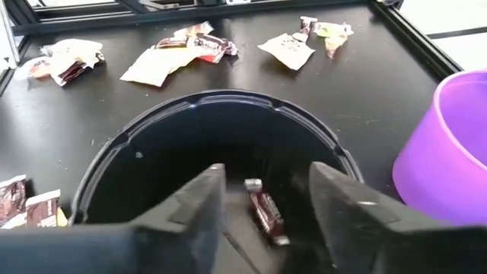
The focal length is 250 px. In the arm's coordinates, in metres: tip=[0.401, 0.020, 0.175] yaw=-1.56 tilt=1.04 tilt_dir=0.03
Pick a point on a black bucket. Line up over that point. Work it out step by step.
Black bucket: pixel (239, 129)
Spot straight below the gripper: (257, 264)
Error right in the image ≈ -0.017 m
Error up in the image ≈ 0.101 m
Image right, in the arm's axes = (cos(yaw), sin(yaw)) = (cos(-1.56), sin(-1.56)) = (0.011, -1.000)
Image up, in the arm's axes = (-sin(yaw), cos(yaw)) = (1.000, 0.011)
Move = error right * image right + error up * image up = -0.017 * (0.011, -1.000) + 0.101 * (1.000, 0.011) = (0.101, 0.018) m
Goal = tip + move = (0.401, 0.020) + (0.101, 0.018) = (0.502, 0.038) m
Distance to move = sqrt(0.101^2 + 0.018^2) = 0.103 m
Lined up already (within 0.02 m)? 0.103 >= 0.02, so no
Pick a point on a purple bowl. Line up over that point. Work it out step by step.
Purple bowl: pixel (440, 168)
Spot straight below the gripper: (257, 264)
Error right in the image ≈ 0.165 m
Error up in the image ≈ 0.063 m
Image right, in the arm's axes = (cos(yaw), sin(yaw)) = (cos(-1.56), sin(-1.56)) = (0.011, -1.000)
Image up, in the arm's axes = (-sin(yaw), cos(yaw)) = (1.000, 0.011)
Move = error right * image right + error up * image up = 0.165 * (0.011, -1.000) + 0.063 * (1.000, 0.011) = (0.065, -0.164) m
Goal = tip + move = (0.401, 0.020) + (0.065, -0.164) = (0.466, -0.144) m
Distance to move = sqrt(0.065^2 + (-0.164)^2) = 0.176 m
Lined up already (within 0.02 m)? 0.176 >= 0.02, so no
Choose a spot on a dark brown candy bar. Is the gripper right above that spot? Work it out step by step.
Dark brown candy bar: pixel (262, 205)
Spot straight below the gripper: (257, 264)
Error right in the image ≈ 0.007 m
Error up in the image ≈ 0.056 m
Image right, in the arm's axes = (cos(yaw), sin(yaw)) = (cos(-1.56), sin(-1.56)) = (0.011, -1.000)
Image up, in the arm's axes = (-sin(yaw), cos(yaw)) = (1.000, 0.011)
Move = error right * image right + error up * image up = 0.007 * (0.011, -1.000) + 0.056 * (1.000, 0.011) = (0.056, -0.006) m
Goal = tip + move = (0.401, 0.020) + (0.056, -0.006) = (0.457, 0.014) m
Distance to move = sqrt(0.056^2 + (-0.006)^2) = 0.056 m
Lined up (within 0.02 m)? 0.056 >= 0.02, so no
